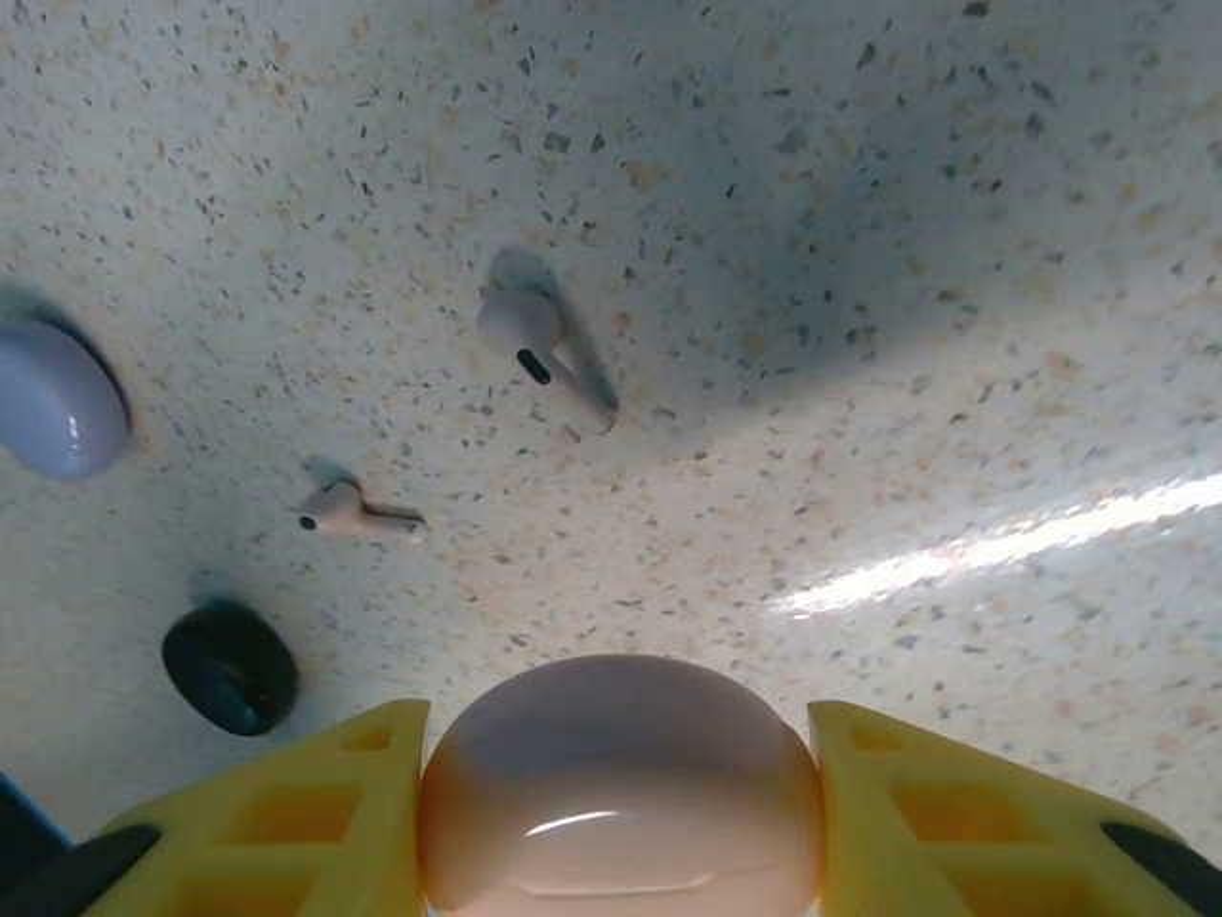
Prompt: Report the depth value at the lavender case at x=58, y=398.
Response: 20.3cm

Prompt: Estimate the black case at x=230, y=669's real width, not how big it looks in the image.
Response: 4.6cm

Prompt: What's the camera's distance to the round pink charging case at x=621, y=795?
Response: 7.5cm

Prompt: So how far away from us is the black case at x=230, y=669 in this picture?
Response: 23.8cm

